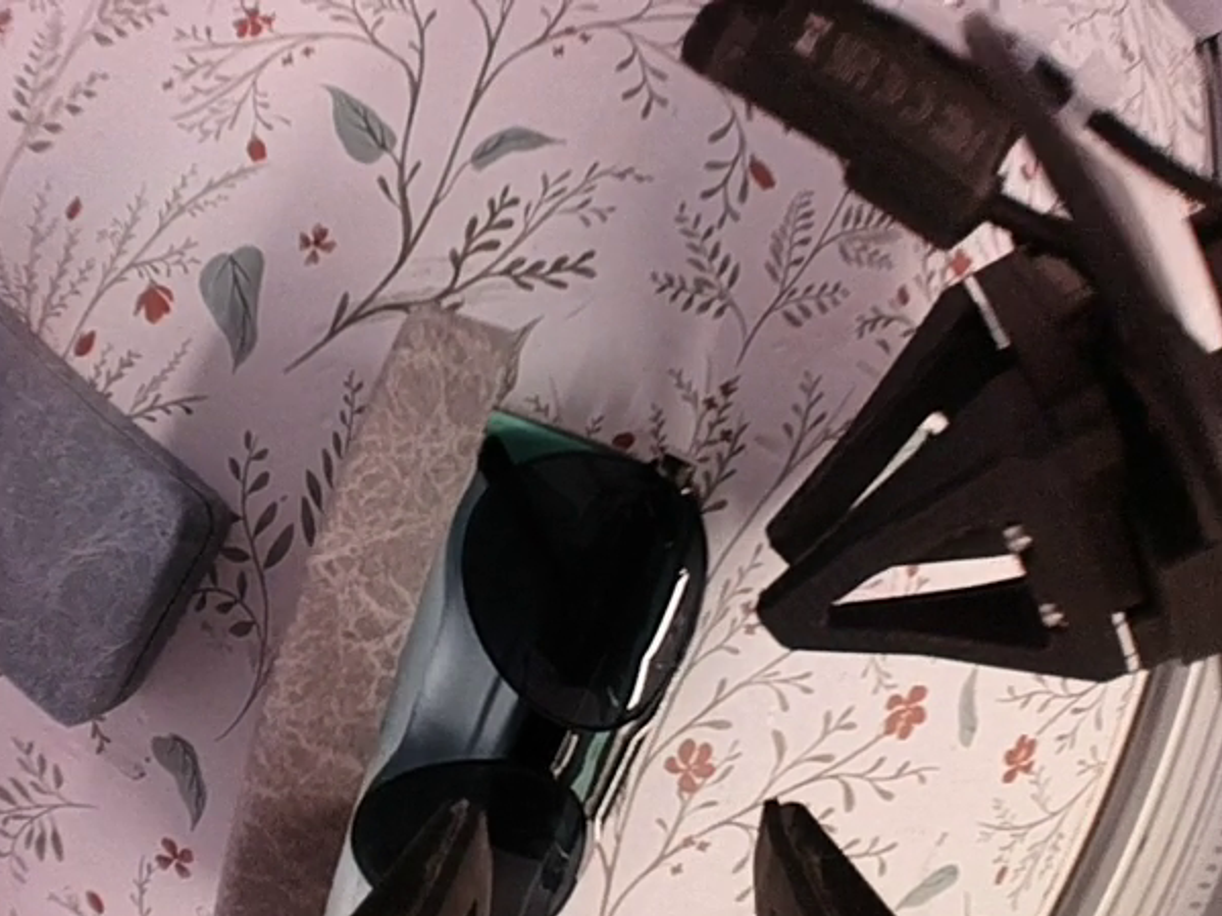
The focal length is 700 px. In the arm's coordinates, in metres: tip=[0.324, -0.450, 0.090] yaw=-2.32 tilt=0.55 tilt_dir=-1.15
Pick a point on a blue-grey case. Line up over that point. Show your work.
Blue-grey case: at (98, 531)
Going straight down, the gripper lands at: (563, 726)
Offset right in the image ≈ -0.105 m
Offset up in the image ≈ 0.042 m
Image right, in the arm's axes = (cos(yaw), sin(yaw)) = (cos(-2.32), sin(-2.32)) = (-0.681, -0.732)
Image up, in the arm's axes = (-sin(yaw), cos(yaw)) = (0.732, -0.681)
Move = offset right × image right + offset up × image up = -0.105 × (-0.681, -0.732) + 0.042 × (0.732, -0.681) = (0.102, 0.048) m
Target = tip + move = (0.324, -0.450) + (0.102, 0.048) = (0.426, -0.402) m
Length of the move = √(0.102² + 0.048²) = 0.113 m
Lined up before the move (within 0.02 m)? 0.113 ≥ 0.02, so no
